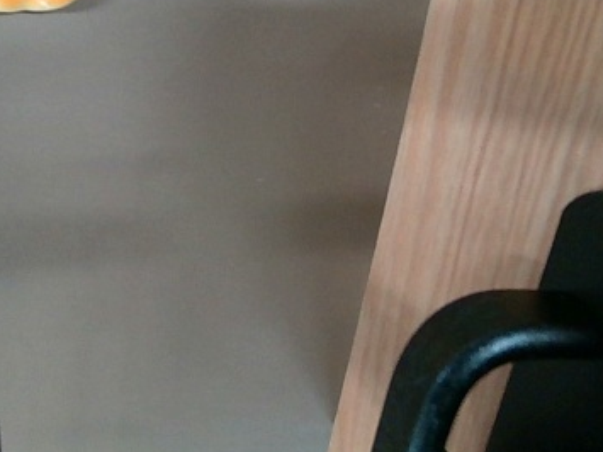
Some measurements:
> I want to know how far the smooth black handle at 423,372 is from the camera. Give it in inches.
approx. 5.5 in
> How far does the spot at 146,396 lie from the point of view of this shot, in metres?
approx. 0.416 m
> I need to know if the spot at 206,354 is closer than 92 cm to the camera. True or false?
true
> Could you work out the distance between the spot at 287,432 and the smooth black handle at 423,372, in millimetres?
approx. 336 mm
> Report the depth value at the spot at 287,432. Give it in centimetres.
approx. 45.6 cm
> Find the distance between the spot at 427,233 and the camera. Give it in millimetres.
approx. 239 mm
